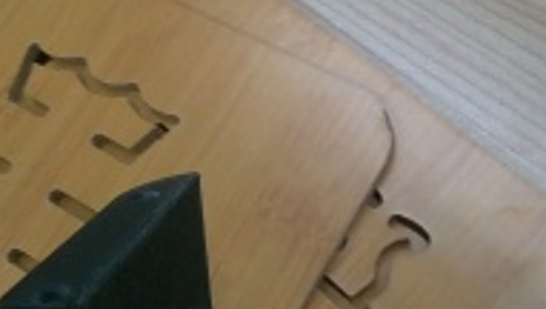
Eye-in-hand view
[request] Which one is closer to the lens, the point at (x=164, y=261) or the point at (x=50, y=101), in this image?
[reply] The point at (x=164, y=261)
[request] Estimate depth: the point at (x=401, y=104).
[reply] 13.5 cm
[request] Compute the depth of the point at (x=10, y=250) in camera coordinates.
[reply] 15.0 cm
[request] In this picture, how far from the camera is the point at (x=12, y=35)?
[reply] 17.0 cm
